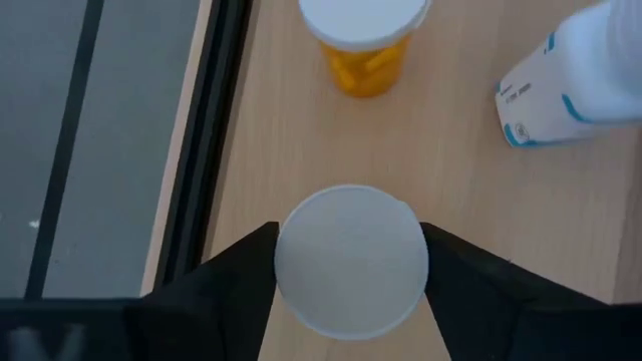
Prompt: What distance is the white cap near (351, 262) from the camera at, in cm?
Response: 8.8

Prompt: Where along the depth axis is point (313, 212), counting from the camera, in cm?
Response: 9.1

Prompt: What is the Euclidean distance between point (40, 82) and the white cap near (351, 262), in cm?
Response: 120.9

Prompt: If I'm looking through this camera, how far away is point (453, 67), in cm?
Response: 16.5

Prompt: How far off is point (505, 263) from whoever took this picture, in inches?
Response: 3.0

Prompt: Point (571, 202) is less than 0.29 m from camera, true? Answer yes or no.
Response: Yes.

